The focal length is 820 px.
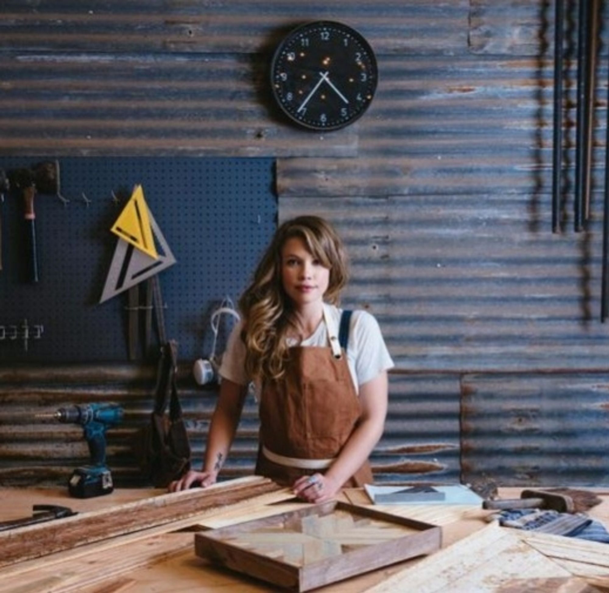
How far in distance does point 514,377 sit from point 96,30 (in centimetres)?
253

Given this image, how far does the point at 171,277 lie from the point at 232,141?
0.69 m

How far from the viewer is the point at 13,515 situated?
87.1 inches

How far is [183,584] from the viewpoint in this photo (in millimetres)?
1558

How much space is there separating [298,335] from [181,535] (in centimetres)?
101

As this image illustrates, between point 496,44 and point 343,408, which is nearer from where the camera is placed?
point 343,408

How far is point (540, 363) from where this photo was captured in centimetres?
390

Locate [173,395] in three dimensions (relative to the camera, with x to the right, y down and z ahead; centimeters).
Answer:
(-59, 45, 367)

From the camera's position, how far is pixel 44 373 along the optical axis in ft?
12.4

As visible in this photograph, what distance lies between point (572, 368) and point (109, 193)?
2336mm

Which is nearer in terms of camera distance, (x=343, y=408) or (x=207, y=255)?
(x=343, y=408)

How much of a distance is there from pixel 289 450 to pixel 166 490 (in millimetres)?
421

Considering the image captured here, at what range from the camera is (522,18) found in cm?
386

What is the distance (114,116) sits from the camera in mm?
3762

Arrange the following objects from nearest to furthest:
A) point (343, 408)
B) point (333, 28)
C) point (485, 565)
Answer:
1. point (485, 565)
2. point (343, 408)
3. point (333, 28)

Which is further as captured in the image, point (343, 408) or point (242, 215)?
point (242, 215)

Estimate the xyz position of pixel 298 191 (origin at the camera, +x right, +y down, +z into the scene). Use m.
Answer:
(-0.03, -0.49, 3.82)

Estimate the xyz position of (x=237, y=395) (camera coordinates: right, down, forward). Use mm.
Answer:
(-230, 339, 2787)

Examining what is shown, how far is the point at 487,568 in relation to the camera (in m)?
1.62

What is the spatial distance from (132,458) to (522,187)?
225 cm

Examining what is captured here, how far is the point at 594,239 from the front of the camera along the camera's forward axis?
3.90m

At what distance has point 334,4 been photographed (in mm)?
3791

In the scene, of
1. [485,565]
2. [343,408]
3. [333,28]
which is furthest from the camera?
[333,28]
